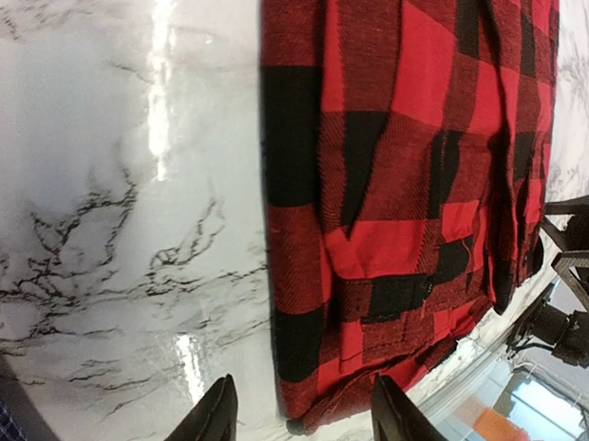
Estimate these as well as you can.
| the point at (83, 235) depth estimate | 7.4 centimeters |
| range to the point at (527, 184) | 18.0 centimeters |
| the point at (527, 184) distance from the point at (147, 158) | 22.4 centimeters |
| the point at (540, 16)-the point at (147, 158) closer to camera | the point at (147, 158) |
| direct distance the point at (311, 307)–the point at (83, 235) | 7.8 centimeters |
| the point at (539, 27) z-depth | 14.2 centimeters |
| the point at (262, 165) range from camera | 9.6 centimeters |
